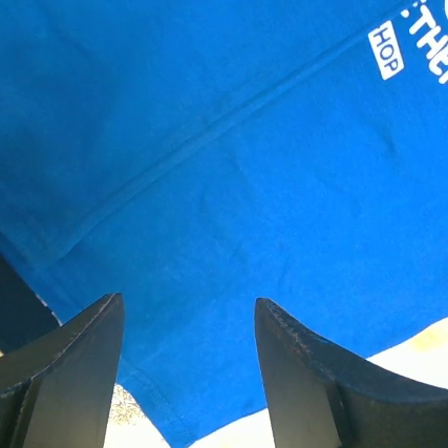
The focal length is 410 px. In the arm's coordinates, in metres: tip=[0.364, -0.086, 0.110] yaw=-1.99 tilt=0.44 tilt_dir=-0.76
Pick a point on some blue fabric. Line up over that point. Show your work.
Blue fabric: pixel (195, 157)
Where the gripper would land: (163, 212)
Offset right in the picture: about 0.018 m
Offset up in the picture: about 0.030 m
Picture right, in the arm's axes = (cos(yaw), sin(yaw)) = (cos(-1.99), sin(-1.99)) = (-0.407, -0.913)
Picture up, in the arm's axes = (-sin(yaw), cos(yaw)) = (0.913, -0.407)
Move = offset right * picture right + offset up * picture up = 0.018 * (-0.407, -0.913) + 0.030 * (0.913, -0.407) = (0.020, -0.029) m
Goal = tip + move = (0.364, -0.086) + (0.020, -0.029) = (0.384, -0.115) m
Length of the move = sqrt(0.020^2 + (-0.029)^2) = 0.035 m
Lined up already (within 0.02 m)? 0.035 >= 0.02, so no
